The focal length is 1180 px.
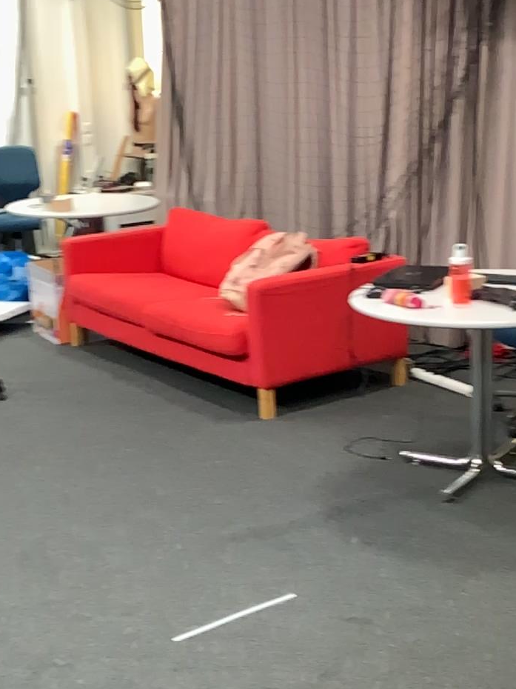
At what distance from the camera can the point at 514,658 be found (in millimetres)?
3183

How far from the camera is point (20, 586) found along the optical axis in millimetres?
3751

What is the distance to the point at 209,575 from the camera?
3.79 meters

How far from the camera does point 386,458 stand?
15.8 feet

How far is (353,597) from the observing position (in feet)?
11.8

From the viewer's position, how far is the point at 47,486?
15.2 ft

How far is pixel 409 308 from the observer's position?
14.0ft

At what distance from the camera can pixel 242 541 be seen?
159 inches
